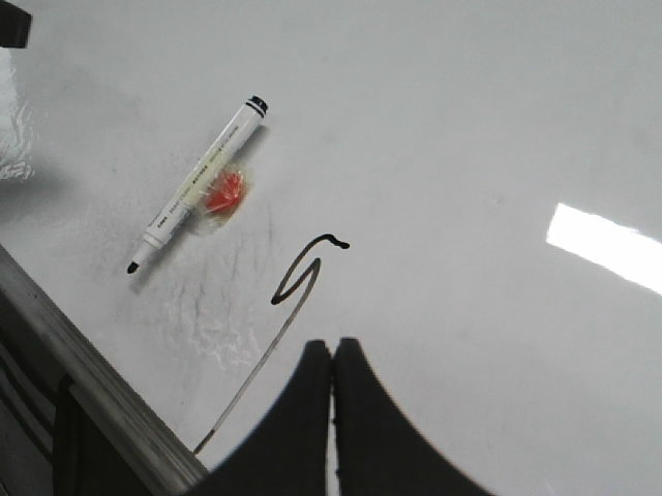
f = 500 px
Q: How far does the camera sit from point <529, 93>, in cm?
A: Approximately 30.0 centimetres
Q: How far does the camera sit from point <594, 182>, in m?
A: Approximately 0.266 metres
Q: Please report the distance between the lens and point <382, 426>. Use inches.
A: Approximately 3.0 inches
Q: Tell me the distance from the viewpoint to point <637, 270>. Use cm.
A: Approximately 24.2 centimetres
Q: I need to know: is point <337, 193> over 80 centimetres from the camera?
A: No
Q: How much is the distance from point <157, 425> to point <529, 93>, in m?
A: Approximately 0.285 metres
